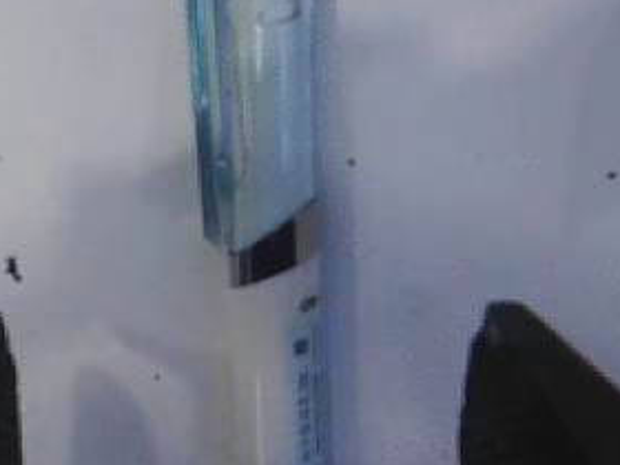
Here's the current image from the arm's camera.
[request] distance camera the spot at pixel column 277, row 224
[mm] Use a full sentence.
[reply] In camera coordinates, the spot at pixel column 277, row 224 has a depth of 138 millimeters.
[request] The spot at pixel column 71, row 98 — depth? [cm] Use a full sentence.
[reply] Along the camera's viewing axis, the spot at pixel column 71, row 98 is 14.2 centimeters out.
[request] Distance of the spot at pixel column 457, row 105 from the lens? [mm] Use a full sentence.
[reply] The range from the camera to the spot at pixel column 457, row 105 is 143 millimeters.
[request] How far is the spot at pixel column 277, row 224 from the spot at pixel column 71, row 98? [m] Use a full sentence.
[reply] The real-world distance between the spot at pixel column 277, row 224 and the spot at pixel column 71, row 98 is approximately 0.032 meters.
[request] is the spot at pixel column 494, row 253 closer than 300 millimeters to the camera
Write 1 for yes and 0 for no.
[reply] 1
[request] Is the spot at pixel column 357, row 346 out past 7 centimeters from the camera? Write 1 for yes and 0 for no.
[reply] 1
